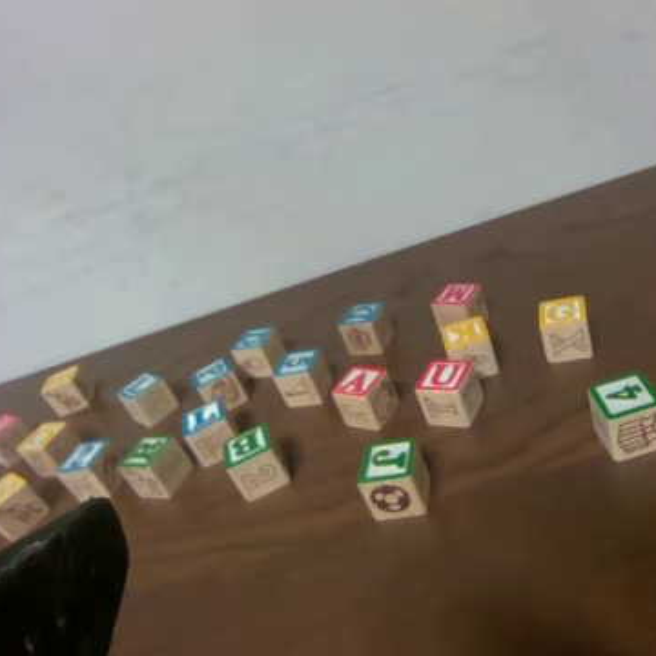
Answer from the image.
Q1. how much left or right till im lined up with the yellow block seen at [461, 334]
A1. 1.3 in to the right.

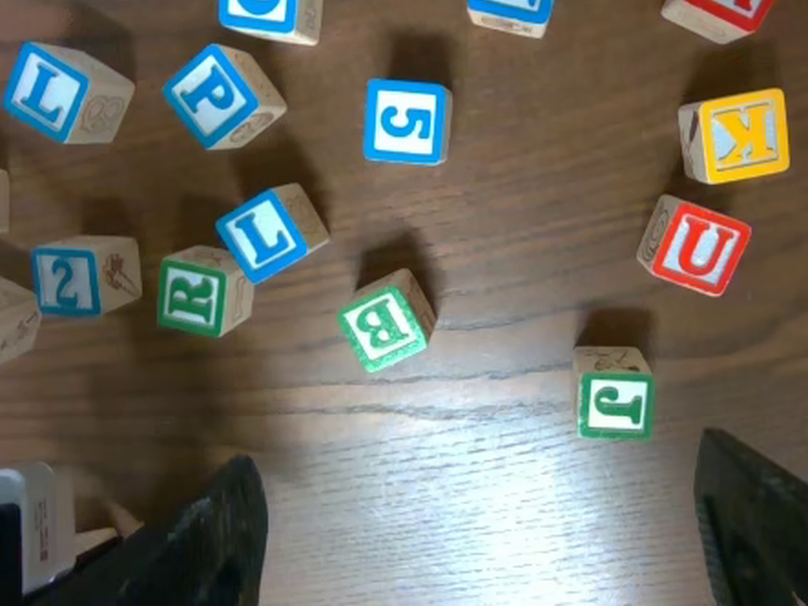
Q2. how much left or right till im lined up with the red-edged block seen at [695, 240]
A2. 3.5 in to the right.

